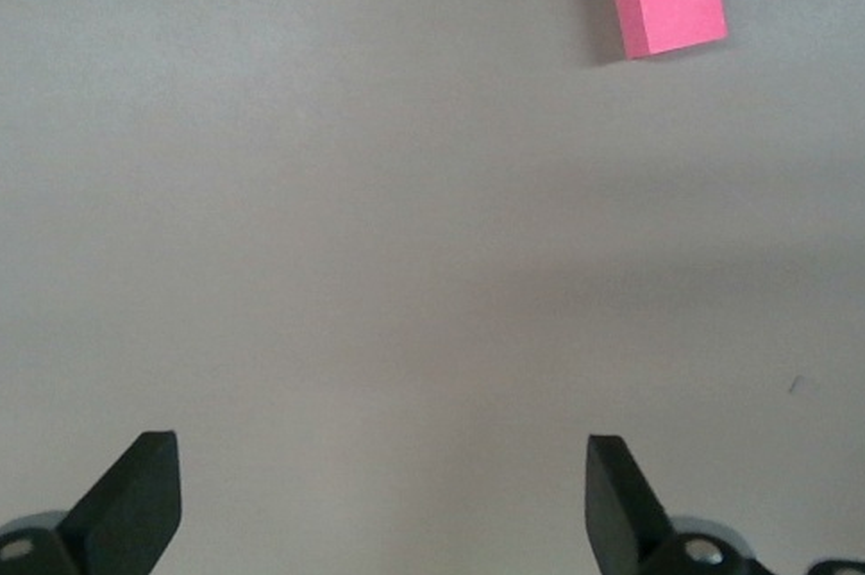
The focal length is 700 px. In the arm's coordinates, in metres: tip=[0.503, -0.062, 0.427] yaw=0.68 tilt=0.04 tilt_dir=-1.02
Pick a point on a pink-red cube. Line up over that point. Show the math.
Pink-red cube: pixel (667, 8)
Going straight down, the gripper lands at: (416, 221)
Gap right in the image ≈ 0.190 m
Gap up in the image ≈ 0.165 m
Image right, in the arm's axes = (cos(yaw), sin(yaw)) = (cos(0.68), sin(0.68)) = (0.778, 0.629)
Image up, in the arm's axes = (-sin(yaw), cos(yaw)) = (-0.629, 0.778)
Move = gap right × image right + gap up × image up = 0.190 × (0.778, 0.629) + 0.165 × (-0.629, 0.778) = (0.044, 0.248) m
New position = tip + move = (0.503, -0.062) + (0.044, 0.248) = (0.547, 0.186) m
Length of the move = √(0.044² + 0.248²) = 0.252 m
Lined up before moving (within 0.02 m)? 0.252 ≥ 0.02, so no
